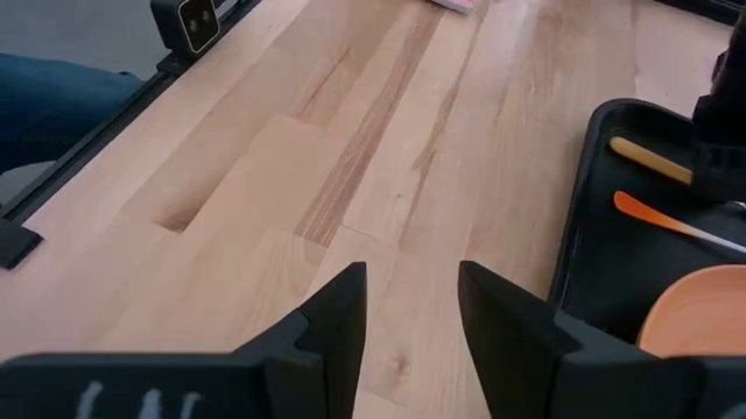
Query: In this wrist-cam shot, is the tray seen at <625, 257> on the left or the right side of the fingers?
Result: right
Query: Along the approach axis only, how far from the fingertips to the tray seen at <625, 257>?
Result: 168 millimeters
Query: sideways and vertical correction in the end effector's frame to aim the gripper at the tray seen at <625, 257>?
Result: right: 184 millimeters, then down: 81 millimeters
